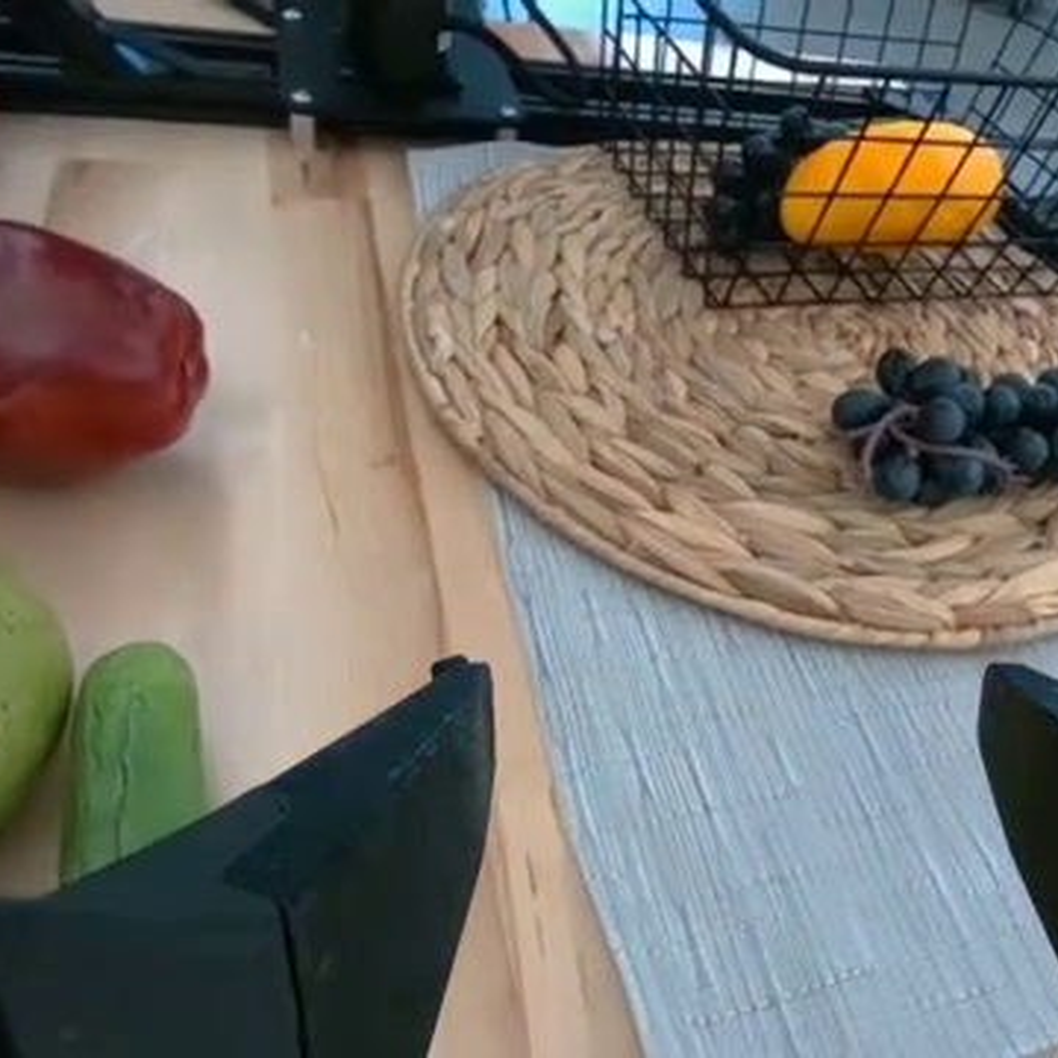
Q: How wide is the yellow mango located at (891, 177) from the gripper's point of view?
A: About 57 millimetres.
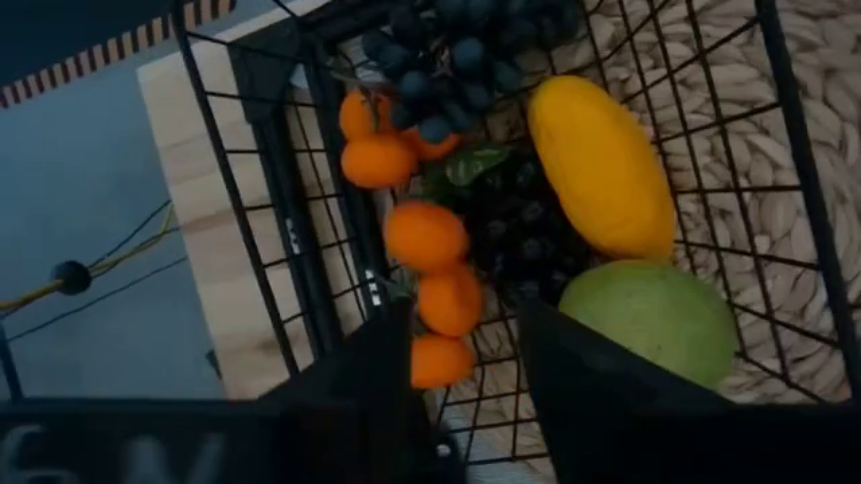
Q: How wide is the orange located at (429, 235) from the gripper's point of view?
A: About 44 millimetres.
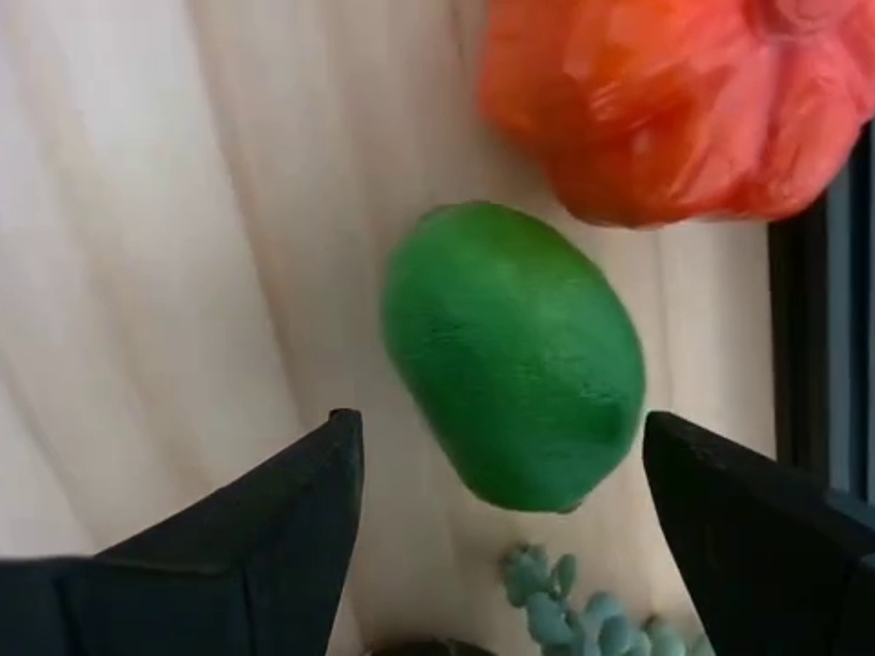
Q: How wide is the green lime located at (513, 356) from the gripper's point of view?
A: About 42 millimetres.
